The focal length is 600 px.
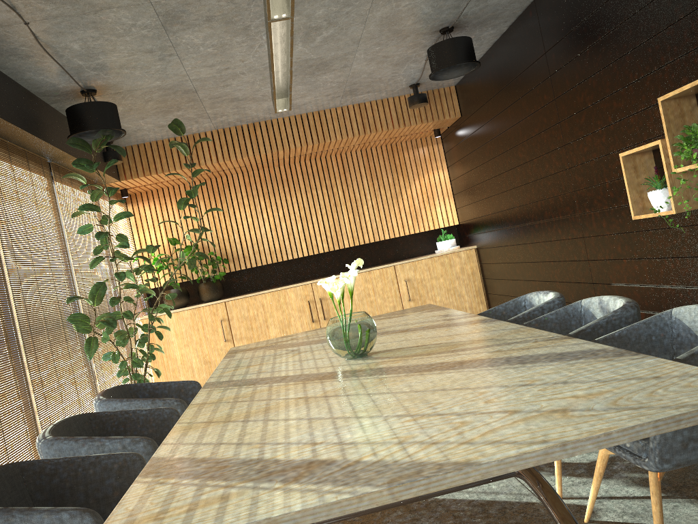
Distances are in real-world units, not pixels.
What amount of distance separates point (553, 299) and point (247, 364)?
2.15 m

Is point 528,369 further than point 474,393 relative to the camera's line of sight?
Yes

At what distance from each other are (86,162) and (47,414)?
233 cm

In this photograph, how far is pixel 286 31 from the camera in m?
3.61

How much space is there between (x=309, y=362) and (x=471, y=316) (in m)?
1.21

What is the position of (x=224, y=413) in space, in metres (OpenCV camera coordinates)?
(-0.55, 0.67, 2.68)

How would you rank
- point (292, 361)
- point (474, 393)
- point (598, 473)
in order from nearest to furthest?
point (474, 393)
point (598, 473)
point (292, 361)

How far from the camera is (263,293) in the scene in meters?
8.53

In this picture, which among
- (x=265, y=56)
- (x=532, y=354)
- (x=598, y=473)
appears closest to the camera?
(x=532, y=354)

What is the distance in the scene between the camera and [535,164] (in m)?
6.35

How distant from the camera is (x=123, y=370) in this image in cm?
634

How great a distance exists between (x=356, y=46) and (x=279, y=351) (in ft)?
10.5

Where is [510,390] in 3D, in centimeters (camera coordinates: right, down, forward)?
(56, 44, 208)

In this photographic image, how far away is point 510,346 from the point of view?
2823mm

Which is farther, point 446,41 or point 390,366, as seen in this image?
point 446,41

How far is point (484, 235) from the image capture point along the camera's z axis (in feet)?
27.5

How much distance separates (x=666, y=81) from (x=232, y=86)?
4113 mm

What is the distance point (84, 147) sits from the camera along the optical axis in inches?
214

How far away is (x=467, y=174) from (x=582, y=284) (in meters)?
3.12

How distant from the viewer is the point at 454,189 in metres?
9.29

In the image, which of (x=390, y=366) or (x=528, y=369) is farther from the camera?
(x=390, y=366)

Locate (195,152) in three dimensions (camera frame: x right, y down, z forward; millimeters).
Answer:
(-2007, -1435, 7930)

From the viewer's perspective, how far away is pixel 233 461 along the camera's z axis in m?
1.93
